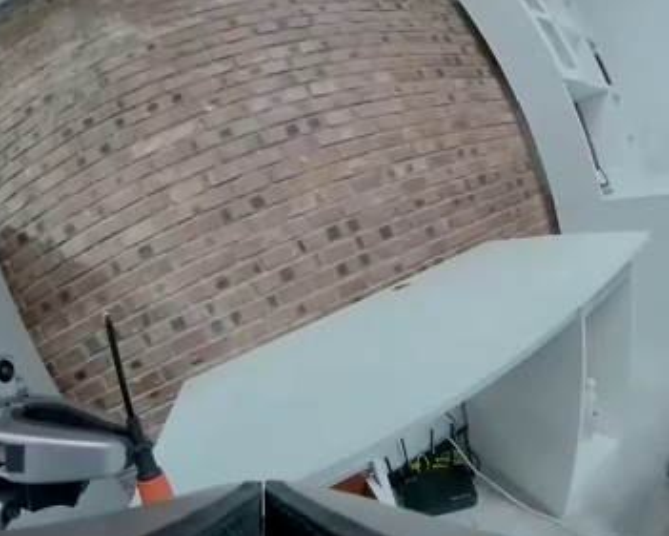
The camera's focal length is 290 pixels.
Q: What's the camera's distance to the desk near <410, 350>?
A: About 50 cm
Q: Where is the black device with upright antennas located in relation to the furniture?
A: It is underneath the white, curved-edged tabletop.
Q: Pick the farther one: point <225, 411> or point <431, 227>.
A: Point <431, 227>
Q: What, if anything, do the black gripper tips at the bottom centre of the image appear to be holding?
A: The gripper tips appear to be closed together and holding nothing.
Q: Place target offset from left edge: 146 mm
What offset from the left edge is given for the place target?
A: 146 mm
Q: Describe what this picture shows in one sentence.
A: A wide-angle view shows a pale desk against a brick wall, with a black device and cables beneath it, a screwdriver-like tool at the lower left and gripper tips at the bottom.
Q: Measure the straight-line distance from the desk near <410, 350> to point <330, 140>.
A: About 76 cm
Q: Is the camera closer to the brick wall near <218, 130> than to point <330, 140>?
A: Yes
